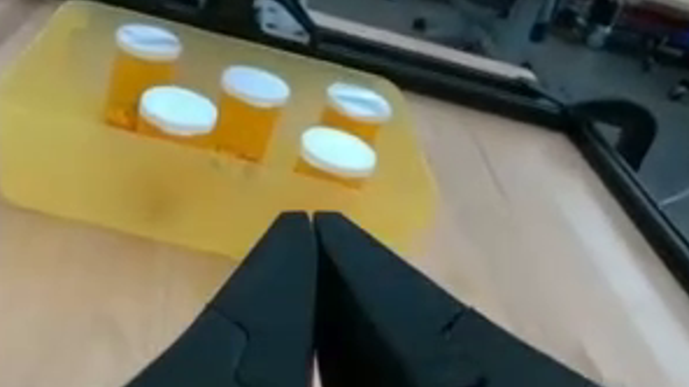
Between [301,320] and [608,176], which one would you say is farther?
[608,176]

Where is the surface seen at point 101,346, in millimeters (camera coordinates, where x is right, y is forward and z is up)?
(-113, 345, -71)

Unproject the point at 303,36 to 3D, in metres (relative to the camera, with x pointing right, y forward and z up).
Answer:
(-0.042, 0.741, 0.156)

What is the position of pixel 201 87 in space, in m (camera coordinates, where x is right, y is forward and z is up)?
(-0.108, 0.553, 0.079)

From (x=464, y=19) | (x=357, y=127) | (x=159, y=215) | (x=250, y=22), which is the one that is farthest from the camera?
(x=464, y=19)

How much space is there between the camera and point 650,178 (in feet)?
10.57

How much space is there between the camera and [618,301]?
21.39 inches

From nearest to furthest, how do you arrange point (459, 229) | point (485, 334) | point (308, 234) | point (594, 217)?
point (485, 334)
point (308, 234)
point (459, 229)
point (594, 217)

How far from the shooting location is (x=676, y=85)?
14.720 ft

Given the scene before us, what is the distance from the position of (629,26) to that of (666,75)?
1.221 ft

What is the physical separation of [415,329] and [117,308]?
0.32 m

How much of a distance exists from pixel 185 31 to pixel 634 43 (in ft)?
14.26

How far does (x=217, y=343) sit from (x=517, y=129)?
0.74 metres

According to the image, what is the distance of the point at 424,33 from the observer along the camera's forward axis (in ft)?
12.33

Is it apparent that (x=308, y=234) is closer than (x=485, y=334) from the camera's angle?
No

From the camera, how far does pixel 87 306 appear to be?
0.36 meters

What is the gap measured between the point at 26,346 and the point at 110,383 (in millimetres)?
42

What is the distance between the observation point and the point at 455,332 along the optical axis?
7.3 centimetres

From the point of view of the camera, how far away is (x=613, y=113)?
31.37 inches

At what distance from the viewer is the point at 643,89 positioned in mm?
4267

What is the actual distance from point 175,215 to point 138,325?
0.07 meters

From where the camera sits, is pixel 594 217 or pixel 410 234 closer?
pixel 410 234

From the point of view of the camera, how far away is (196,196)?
0.41m
